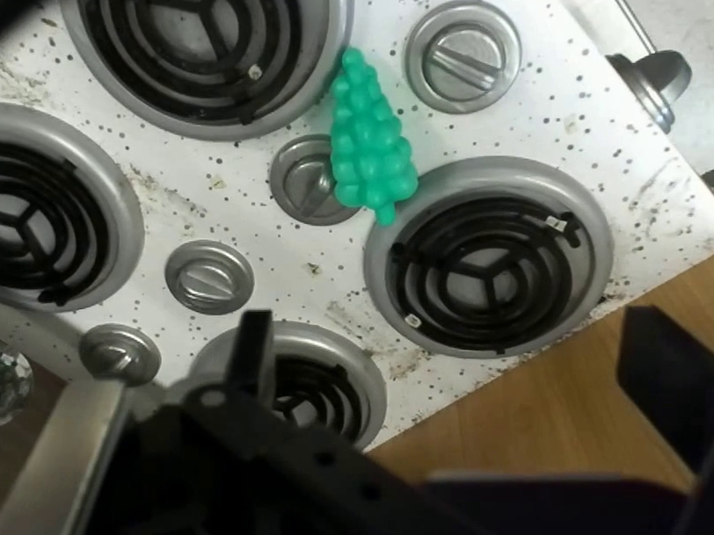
Less than 60 centimeters from the camera: is that where the point at (214, 88) is? Reply YES or NO. YES
Checking: how far is the point at (331, 302) from my camera right now? Measure in cm. Approximately 38.9 centimeters.
distance camera the point at (314, 29)
Measure in cm. 28.8 centimeters.
camera to the point at (632, 527) distance pls
Measure in cm. The depth is 8.7 centimeters.
Does the point at (267, 105) lie beyond 16 centimeters of the camera? Reply YES or NO. YES
In three-dimensional space, how far apart are the point at (113, 83) and the point at (632, 527)? Measure in cm. roughly 30.1 centimeters
Any idea how far the point at (331, 302) is from the point at (267, 105)? Measure in cm. Looks like 13.0 centimeters.
Please tell me the depth of the point at (80, 235) as seen from the camera. Measure in cm. Around 35.6 centimeters.
